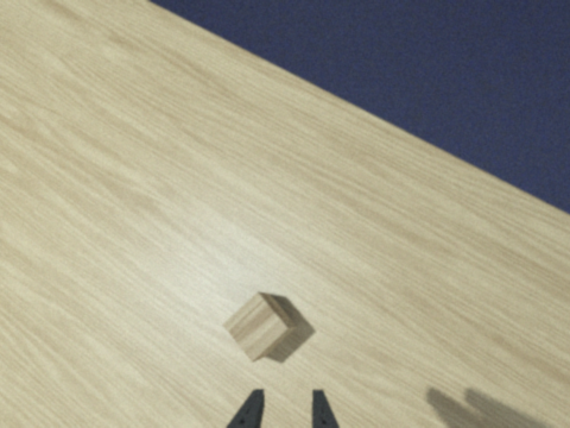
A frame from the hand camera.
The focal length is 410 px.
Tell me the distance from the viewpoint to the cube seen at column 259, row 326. It's about 28.0 centimetres away.
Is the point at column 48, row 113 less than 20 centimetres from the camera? No
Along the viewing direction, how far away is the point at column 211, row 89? Its depth is about 37.1 centimetres.
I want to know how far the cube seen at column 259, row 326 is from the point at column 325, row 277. ~6.5 centimetres
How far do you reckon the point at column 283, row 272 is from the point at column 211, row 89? I get 17.8 centimetres.
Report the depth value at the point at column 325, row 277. I'd estimate 31.1 centimetres.
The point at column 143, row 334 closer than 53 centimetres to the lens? Yes
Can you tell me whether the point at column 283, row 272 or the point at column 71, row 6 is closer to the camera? The point at column 283, row 272.
